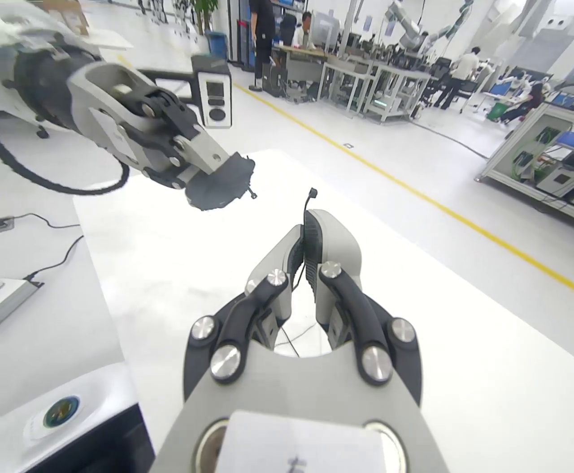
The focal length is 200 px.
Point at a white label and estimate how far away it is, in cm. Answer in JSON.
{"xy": [258, 442], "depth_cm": 4.3}
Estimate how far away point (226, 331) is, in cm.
6.5
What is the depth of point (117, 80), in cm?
13.8
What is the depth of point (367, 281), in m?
0.432
